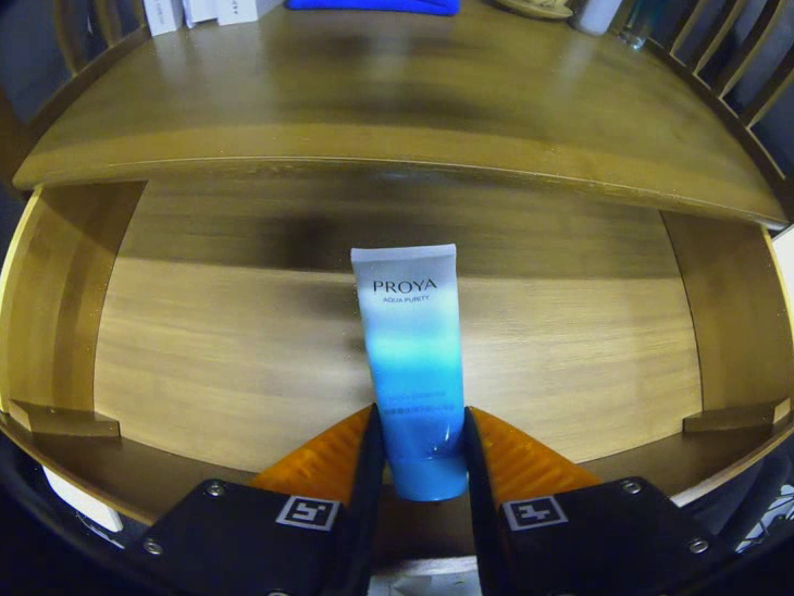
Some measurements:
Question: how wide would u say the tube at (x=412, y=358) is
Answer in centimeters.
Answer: Probably around 3 centimeters.

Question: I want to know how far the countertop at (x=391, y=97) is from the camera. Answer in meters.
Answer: Looks like 0.15 meters.

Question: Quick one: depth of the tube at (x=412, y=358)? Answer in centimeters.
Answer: Somewhere near 12 centimeters.

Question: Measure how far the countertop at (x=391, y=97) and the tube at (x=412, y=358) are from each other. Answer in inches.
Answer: Somewhere around 5 inches.

